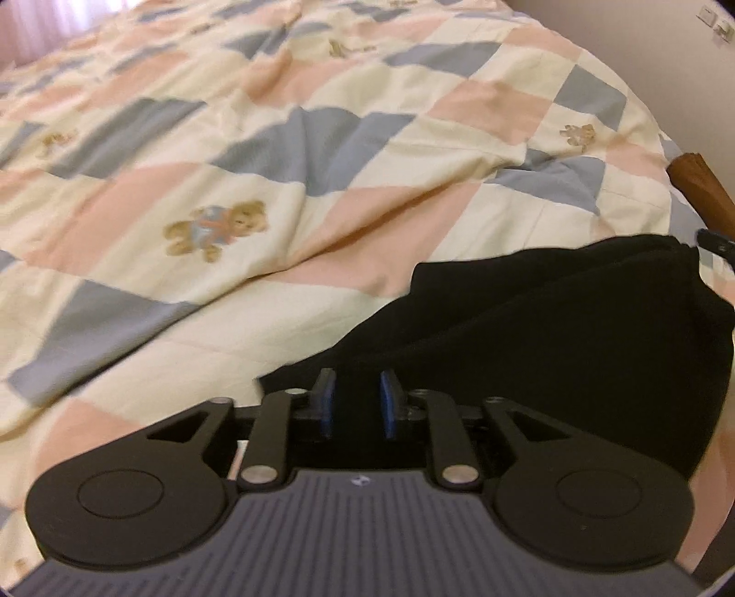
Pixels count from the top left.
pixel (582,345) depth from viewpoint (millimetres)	188
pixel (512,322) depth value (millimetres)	187
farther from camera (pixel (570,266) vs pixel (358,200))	pixel (358,200)
